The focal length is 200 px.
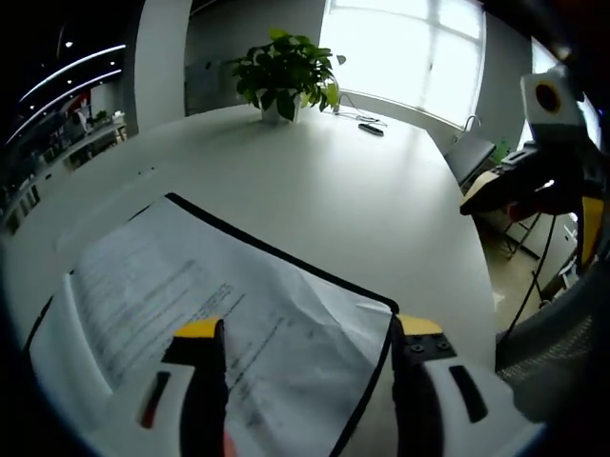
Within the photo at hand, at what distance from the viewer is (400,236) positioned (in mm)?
221

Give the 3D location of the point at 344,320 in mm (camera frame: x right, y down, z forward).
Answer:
(25, 63, 125)

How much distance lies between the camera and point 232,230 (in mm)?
199

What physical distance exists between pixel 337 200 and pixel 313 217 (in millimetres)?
55

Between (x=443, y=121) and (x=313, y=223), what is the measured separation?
85.27 inches

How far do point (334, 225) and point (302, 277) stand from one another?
0.088 metres

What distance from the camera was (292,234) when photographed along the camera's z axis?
20.5 centimetres

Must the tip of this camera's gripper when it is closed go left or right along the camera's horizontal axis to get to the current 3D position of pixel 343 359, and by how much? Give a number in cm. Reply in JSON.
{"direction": "right", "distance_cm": 1.9}

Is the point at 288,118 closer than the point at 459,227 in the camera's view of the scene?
No

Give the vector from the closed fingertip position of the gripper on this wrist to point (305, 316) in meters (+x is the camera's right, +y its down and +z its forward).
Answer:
(-0.005, 0.001, 0.011)

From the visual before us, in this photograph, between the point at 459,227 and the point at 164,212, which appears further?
the point at 459,227

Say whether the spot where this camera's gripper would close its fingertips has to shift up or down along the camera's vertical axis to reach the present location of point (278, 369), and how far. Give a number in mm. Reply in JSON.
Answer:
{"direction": "down", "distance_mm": 26}

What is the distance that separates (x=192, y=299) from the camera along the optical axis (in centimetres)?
12.6

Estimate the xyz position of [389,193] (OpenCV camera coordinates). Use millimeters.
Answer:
(130, -55, 299)

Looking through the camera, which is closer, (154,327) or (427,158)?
(154,327)

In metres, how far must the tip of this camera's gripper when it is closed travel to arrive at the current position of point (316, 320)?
0.010

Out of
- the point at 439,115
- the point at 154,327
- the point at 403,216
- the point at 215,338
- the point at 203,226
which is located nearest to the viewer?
the point at 215,338

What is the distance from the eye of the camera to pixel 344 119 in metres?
0.806

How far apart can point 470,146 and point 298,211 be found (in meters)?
0.917

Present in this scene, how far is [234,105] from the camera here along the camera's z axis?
2286mm

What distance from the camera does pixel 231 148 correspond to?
39.3 cm

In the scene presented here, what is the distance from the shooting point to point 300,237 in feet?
0.668

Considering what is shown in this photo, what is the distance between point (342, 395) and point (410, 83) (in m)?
2.351

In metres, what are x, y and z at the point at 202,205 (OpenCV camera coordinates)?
(-0.133, -0.029, 0.229)

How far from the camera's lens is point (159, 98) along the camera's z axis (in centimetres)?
158.4

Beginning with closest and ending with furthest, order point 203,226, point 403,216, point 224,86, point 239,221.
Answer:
1. point 203,226
2. point 239,221
3. point 403,216
4. point 224,86

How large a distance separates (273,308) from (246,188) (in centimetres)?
18.7
